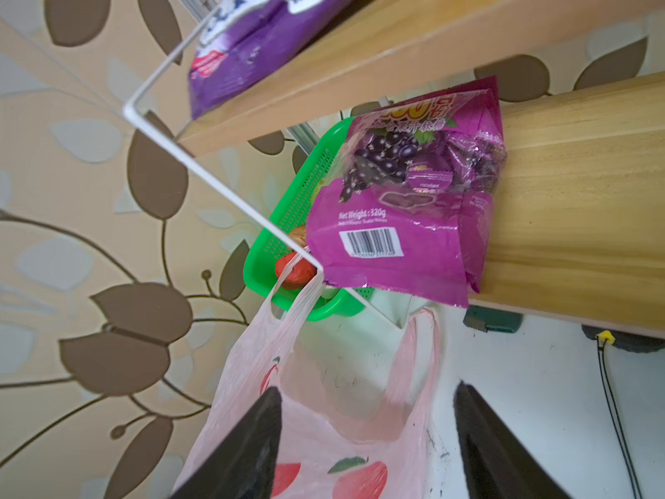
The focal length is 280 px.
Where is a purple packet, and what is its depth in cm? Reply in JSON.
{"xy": [405, 225], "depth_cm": 18.2}
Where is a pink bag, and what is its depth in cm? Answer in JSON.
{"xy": [326, 431], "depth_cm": 27.4}
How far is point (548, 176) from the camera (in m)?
0.223
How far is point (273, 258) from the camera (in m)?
0.545
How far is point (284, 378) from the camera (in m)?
0.329
